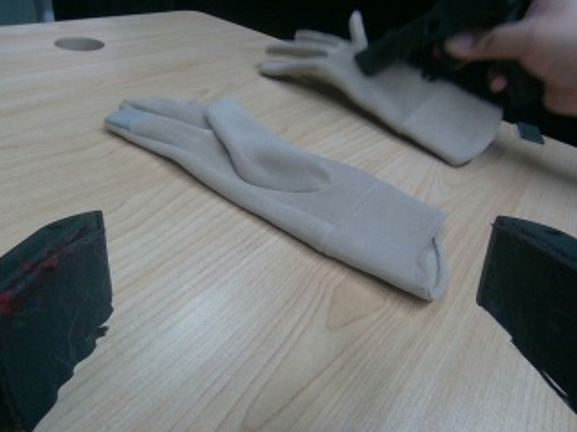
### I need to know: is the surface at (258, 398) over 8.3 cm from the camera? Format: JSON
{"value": true}

